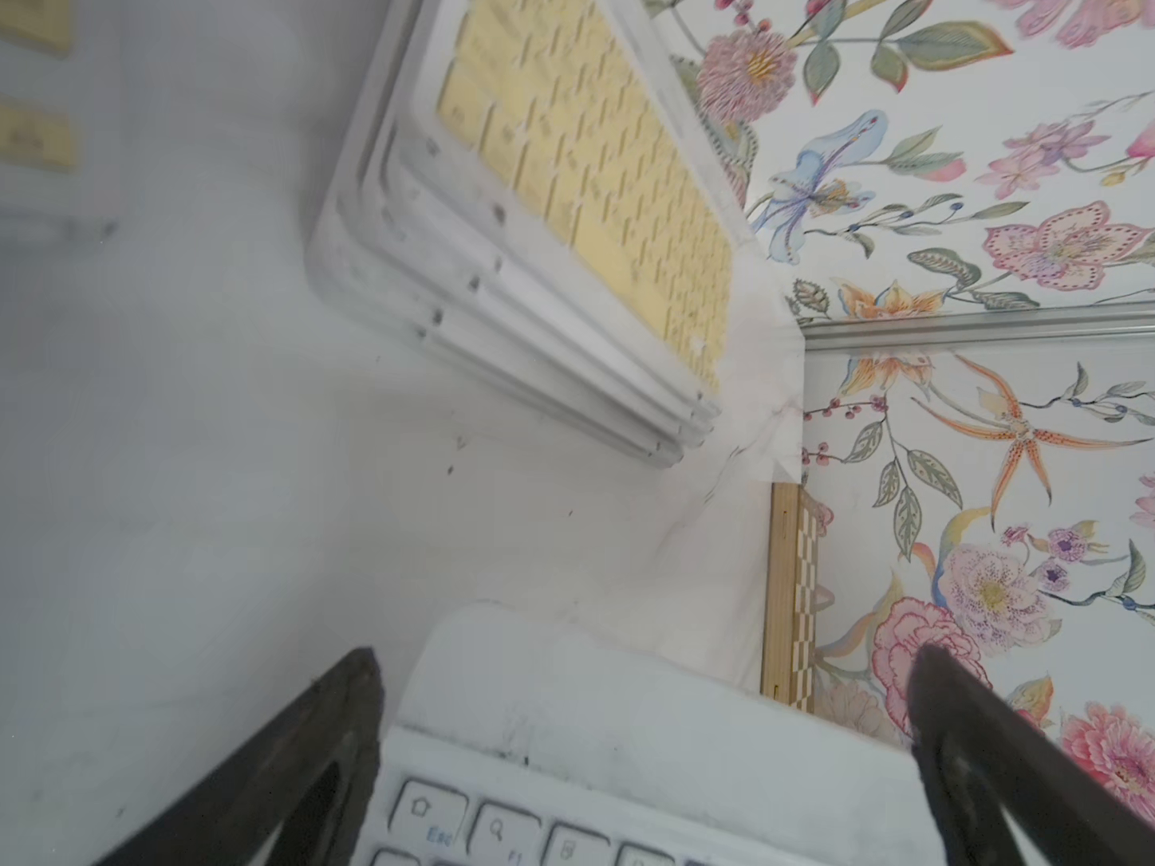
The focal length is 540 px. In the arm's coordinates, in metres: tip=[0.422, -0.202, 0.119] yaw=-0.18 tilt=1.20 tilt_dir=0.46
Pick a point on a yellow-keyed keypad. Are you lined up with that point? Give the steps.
Yellow-keyed keypad: pixel (541, 103)
Going straight down, the gripper lands at: (292, 605)
Gap right in the picture ≈ 0.045 m
Gap up in the picture ≈ 0.145 m
Picture right, in the arm's axes = (cos(yaw), sin(yaw)) = (cos(-0.18), sin(-0.18)) = (0.984, -0.179)
Picture up, in the arm's axes = (-sin(yaw), cos(yaw)) = (0.179, 0.984)
Move = gap right * picture right + gap up * picture up = 0.045 * (0.984, -0.179) + 0.145 * (0.179, 0.984) = (0.070, 0.135) m
Goal = tip + move = (0.422, -0.202) + (0.070, 0.135) = (0.492, -0.067) m
Length of the move = sqrt(0.070^2 + 0.135^2) = 0.152 m
Lined up (within 0.02 m)? 0.152 >= 0.02, so no
